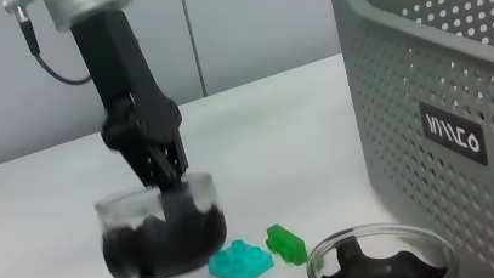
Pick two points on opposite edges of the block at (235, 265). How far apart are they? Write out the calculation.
Real span ≈ 3.5 cm
Edges: (220, 277), (260, 248)
Span in pixels = √((260 − 220)² + (277 − 248)²) = 49 px
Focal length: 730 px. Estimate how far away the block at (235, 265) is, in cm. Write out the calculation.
Distance = focal length × real span ÷ span in pixels = 730 × 3.5 ÷ 49 = 52.1 cm
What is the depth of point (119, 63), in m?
0.465
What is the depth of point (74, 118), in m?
0.872
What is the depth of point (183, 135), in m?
0.767
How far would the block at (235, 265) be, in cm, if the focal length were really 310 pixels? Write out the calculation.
Distance = focal length × real span ÷ span in pixels = 310 × 3.5 ÷ 49 = 22.1 cm
